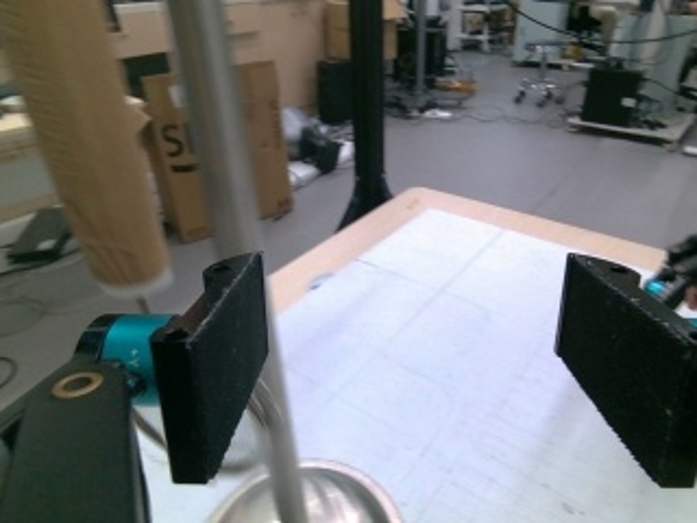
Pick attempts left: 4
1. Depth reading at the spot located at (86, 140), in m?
roughly 0.10 m
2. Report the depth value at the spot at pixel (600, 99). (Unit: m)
roughly 2.96 m
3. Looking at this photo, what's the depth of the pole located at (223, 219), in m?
roughly 0.17 m
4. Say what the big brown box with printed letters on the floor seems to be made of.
Cardboard
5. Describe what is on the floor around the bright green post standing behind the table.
The post standing behind the table is black, not green, and there are boxes and bags on the floor near it.
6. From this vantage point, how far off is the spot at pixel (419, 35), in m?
roughly 3.44 m
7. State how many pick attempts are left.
4 pick attempts
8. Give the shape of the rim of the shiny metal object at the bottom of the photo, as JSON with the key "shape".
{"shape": "round"}
